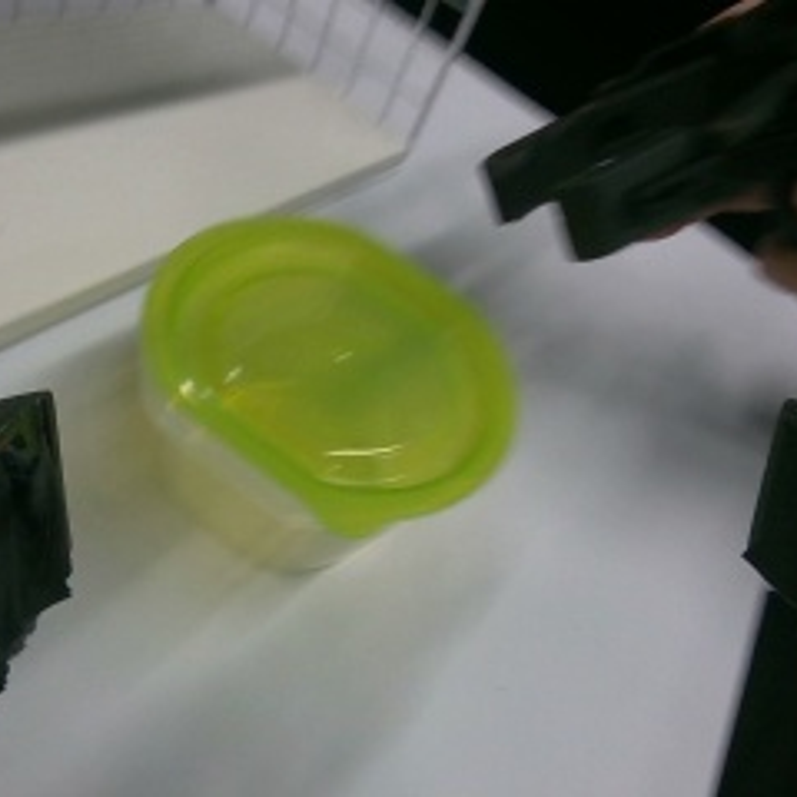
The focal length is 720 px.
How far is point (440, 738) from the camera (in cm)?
19.9
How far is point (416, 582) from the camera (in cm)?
23.0
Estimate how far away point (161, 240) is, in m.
0.270
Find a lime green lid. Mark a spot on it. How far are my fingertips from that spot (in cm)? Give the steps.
Where the fingertips would meet: pixel (403, 446), depth ≈ 11.4 cm
Lime green lid: pixel (313, 350), depth ≈ 20.2 cm
Forward = object depth - fingertip depth = 20.2 - 11.4 = 8.8 cm
Right of the fingertips ≈ -1.8 cm
Down from the fingertips ≈ -2.1 cm
Total distance = sqrt(forward^2 + right^2 + down^2) = sqrt(8.8^2 + (-1.8)^2 + (-2.1)^2) = 9.2 cm
